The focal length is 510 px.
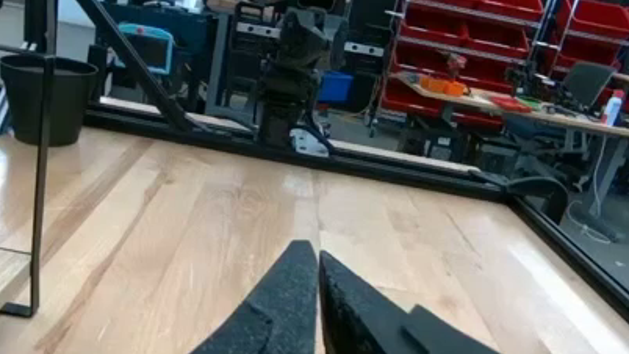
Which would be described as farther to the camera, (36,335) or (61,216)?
(61,216)

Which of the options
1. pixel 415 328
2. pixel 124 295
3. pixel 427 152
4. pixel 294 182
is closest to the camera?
pixel 415 328

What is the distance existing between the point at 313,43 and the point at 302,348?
0.507 m

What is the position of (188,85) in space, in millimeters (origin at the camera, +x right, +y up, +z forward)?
(-717, 518, 2801)

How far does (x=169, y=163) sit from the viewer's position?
653 millimetres

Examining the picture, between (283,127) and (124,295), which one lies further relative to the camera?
(283,127)

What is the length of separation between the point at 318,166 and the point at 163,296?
410mm

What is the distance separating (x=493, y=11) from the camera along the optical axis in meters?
3.973

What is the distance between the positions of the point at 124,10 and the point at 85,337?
100.14 inches

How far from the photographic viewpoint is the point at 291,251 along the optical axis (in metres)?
0.096

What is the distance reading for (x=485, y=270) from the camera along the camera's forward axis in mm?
563

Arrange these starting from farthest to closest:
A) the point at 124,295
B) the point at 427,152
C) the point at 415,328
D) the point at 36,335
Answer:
1. the point at 427,152
2. the point at 124,295
3. the point at 36,335
4. the point at 415,328

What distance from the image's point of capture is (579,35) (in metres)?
4.263

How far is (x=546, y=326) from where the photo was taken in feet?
1.571

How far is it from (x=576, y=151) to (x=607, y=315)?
3599 mm

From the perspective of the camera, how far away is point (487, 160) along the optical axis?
306.5 cm

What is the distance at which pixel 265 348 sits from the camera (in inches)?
2.45

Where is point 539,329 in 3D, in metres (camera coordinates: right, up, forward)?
(0.196, -0.135, 0.470)

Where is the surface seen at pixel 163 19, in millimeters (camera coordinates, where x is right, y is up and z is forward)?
(-785, 815, 2543)

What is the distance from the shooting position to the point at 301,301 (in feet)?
0.251

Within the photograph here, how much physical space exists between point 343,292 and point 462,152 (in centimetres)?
307.4

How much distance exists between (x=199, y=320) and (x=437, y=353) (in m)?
0.334
